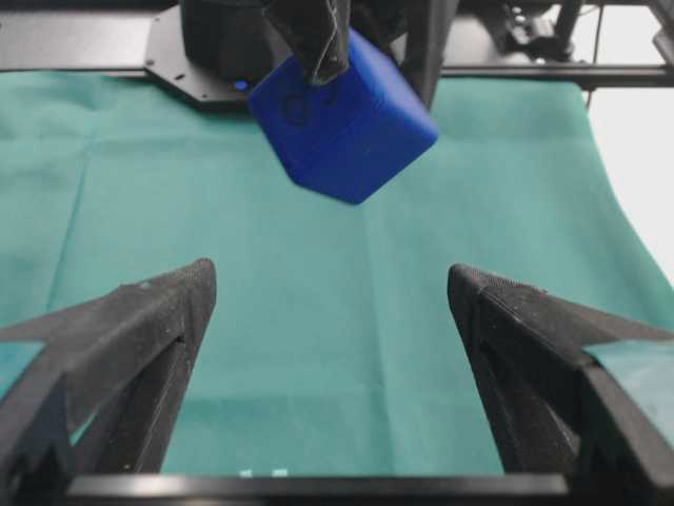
### From this vantage point, how far off is the surface at (76, 73)?
649 mm.

### Depth to the surface at (274, 202), please.
566 mm.

### What's the camera depth reading for the surface at (278, 463)?
426 mm.

### Which sits further from the lens, the surface at (150, 219) or the surface at (661, 346)?
The surface at (150, 219).

### Depth to the surface at (65, 370), please.
90 mm.

